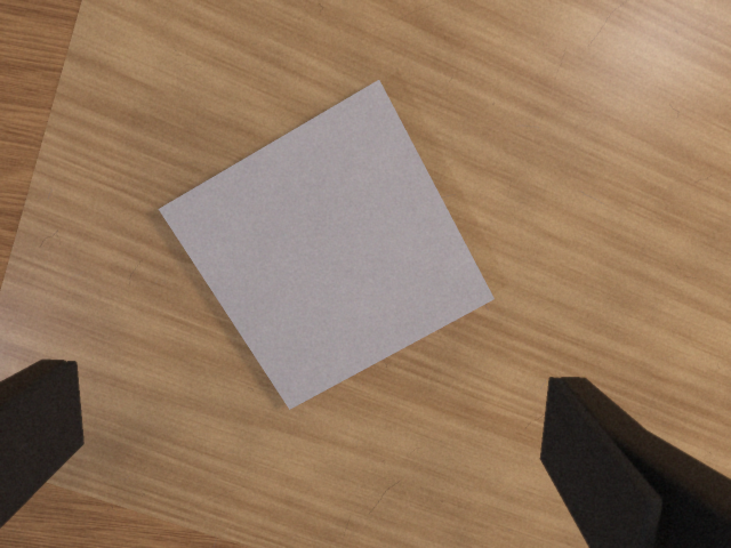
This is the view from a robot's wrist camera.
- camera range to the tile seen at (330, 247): 23.3cm
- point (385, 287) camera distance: 23.8cm
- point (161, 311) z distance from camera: 24.6cm
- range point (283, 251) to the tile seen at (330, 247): 2.0cm
